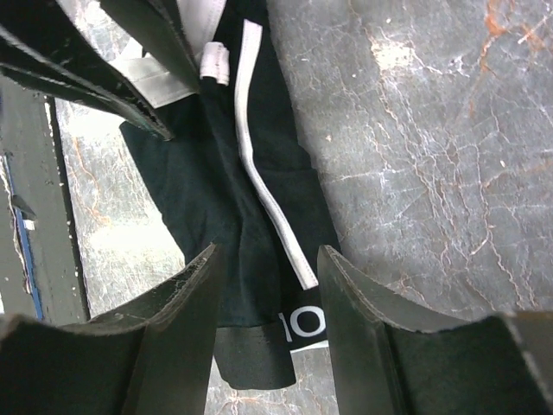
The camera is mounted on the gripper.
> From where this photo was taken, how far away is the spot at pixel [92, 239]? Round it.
Approximately 11in.
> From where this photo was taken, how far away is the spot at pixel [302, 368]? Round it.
Approximately 8in.
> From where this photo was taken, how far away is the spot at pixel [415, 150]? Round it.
Approximately 7in.
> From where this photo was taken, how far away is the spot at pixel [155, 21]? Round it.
Approximately 6in.
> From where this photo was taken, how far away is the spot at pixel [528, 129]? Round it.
Approximately 6in.
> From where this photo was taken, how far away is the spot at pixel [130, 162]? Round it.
Approximately 10in.
